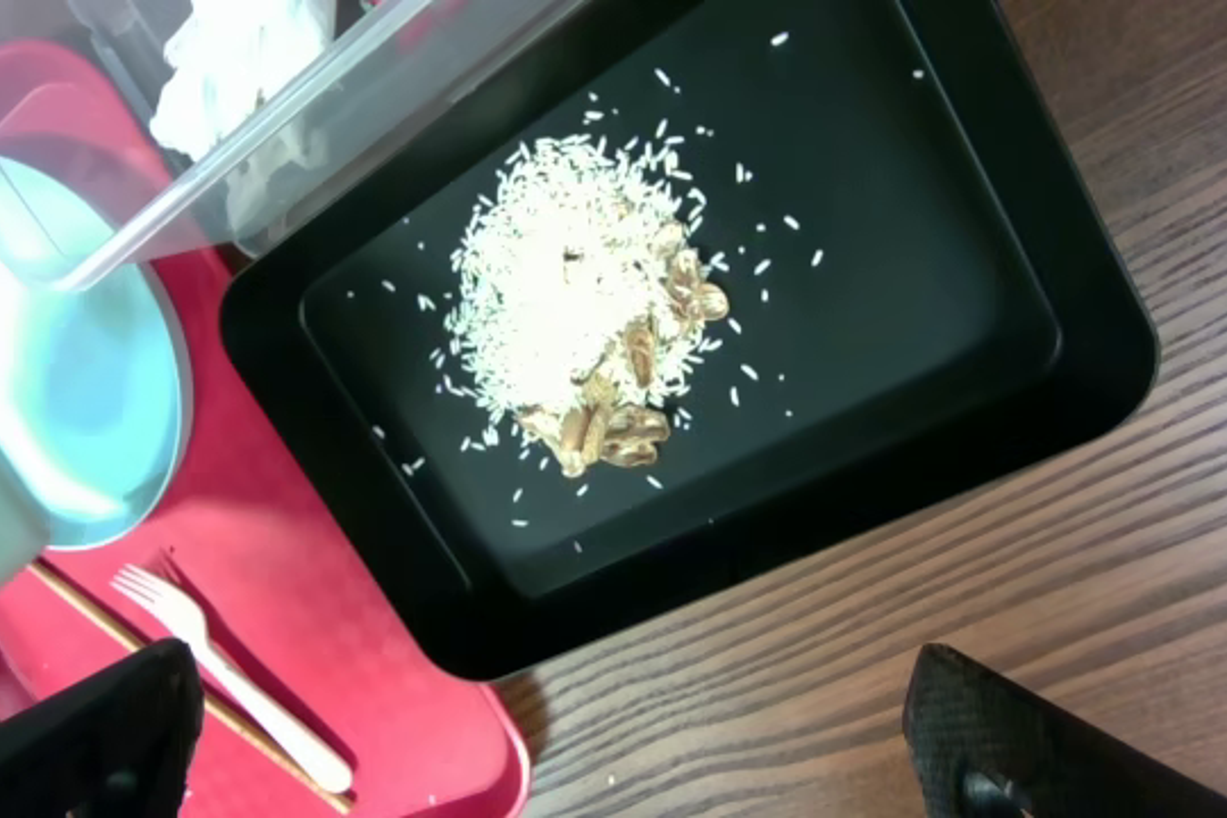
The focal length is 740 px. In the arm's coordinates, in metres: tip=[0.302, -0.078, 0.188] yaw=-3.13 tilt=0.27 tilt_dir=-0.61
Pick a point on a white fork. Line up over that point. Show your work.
White fork: pixel (137, 582)
Spot straight below the gripper: (669, 365)
Gap right in the image ≈ -0.261 m
Gap up in the image ≈ -0.127 m
Image right, in the arm's axes = (cos(yaw), sin(yaw)) = (cos(-3.13), sin(-3.13)) = (-1.000, -0.012)
Image up, in the arm's axes = (-sin(yaw), cos(yaw)) = (0.012, -1.000)
Move = gap right × image right + gap up × image up = -0.261 × (-1.000, -0.012) + (-0.127) × (0.012, -1.000) = (0.259, 0.130) m
Target = tip + move = (0.302, -0.078) + (0.259, 0.130) = (0.561, 0.052) m
Distance to move = √(0.259² + 0.130²) = 0.290 m
Lined up before moving (within 0.02 m)? 0.290 ≥ 0.02, so no
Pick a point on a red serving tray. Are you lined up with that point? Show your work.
Red serving tray: pixel (314, 637)
Spot straight below the gripper: (669, 365)
Gap right in the image ≈ -0.167 m
Gap up in the image ≈ -0.148 m
Image right, in the arm's axes = (cos(yaw), sin(yaw)) = (cos(-3.13), sin(-3.13)) = (-1.000, -0.012)
Image up, in the arm's axes = (-sin(yaw), cos(yaw)) = (0.012, -1.000)
Move = gap right × image right + gap up × image up = -0.167 × (-1.000, -0.012) + (-0.148) × (0.012, -1.000) = (0.165, 0.150) m
Target = tip + move = (0.302, -0.078) + (0.165, 0.150) = (0.467, 0.072) m
Distance to move = √(0.165² + 0.150²) = 0.223 m
Lined up (within 0.02 m)? 0.223 ≥ 0.02, so no
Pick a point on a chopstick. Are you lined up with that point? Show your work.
Chopstick: pixel (71, 594)
Spot straight below the gripper: (669, 365)
Gap right in the image ≈ -0.309 m
Gap up in the image ≈ -0.142 m
Image right, in the arm's axes = (cos(yaw), sin(yaw)) = (cos(-3.13), sin(-3.13)) = (-1.000, -0.012)
Image up, in the arm's axes = (-sin(yaw), cos(yaw)) = (0.012, -1.000)
Move = gap right × image right + gap up × image up = -0.309 × (-1.000, -0.012) + (-0.142) × (0.012, -1.000) = (0.307, 0.146) m
Target = tip + move = (0.302, -0.078) + (0.307, 0.146) = (0.609, 0.068) m
Distance to move = √(0.307² + 0.146²) = 0.340 m
Lined up (within 0.02 m)? 0.340 ≥ 0.02, so no
